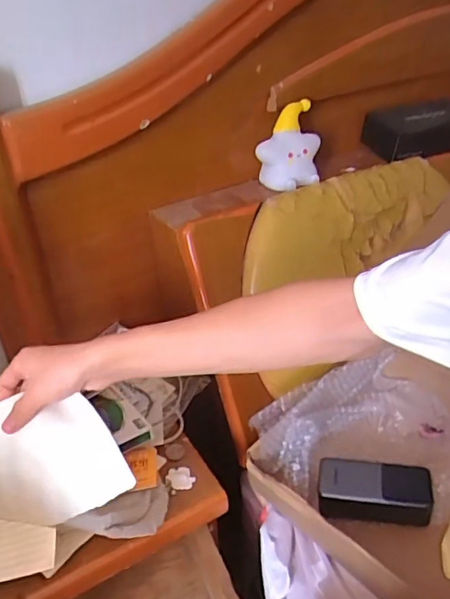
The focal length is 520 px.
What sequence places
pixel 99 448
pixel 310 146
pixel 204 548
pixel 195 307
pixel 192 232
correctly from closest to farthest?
pixel 99 448
pixel 204 548
pixel 192 232
pixel 310 146
pixel 195 307

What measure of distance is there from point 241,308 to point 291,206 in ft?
1.114

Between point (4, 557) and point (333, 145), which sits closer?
point (4, 557)

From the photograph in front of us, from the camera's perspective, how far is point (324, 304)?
0.438 metres

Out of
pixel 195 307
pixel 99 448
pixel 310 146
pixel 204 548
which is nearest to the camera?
pixel 99 448

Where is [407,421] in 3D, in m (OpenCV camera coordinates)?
(0.259, 0.173, 0.741)

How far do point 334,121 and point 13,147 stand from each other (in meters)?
0.535

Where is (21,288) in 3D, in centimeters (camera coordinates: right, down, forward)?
(-29.3, -1.6, 74.5)

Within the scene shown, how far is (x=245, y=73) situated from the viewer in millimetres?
786

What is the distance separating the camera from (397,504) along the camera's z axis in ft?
1.990

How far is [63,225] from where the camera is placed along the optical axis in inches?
29.09

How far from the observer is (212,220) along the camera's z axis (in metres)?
0.723

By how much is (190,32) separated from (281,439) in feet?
1.809

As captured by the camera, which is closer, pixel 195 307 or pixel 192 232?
pixel 192 232

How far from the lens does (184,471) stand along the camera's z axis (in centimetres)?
64.3

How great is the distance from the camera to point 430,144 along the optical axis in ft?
3.025

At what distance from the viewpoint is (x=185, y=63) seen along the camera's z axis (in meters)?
0.707

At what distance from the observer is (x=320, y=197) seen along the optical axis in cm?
78.5

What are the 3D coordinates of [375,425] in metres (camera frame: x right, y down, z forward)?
(0.214, 0.179, 0.742)

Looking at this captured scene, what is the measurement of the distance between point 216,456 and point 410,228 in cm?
50.2

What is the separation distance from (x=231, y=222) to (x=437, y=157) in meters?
0.449

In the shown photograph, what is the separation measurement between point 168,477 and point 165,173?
0.438 metres

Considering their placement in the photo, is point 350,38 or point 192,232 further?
point 350,38
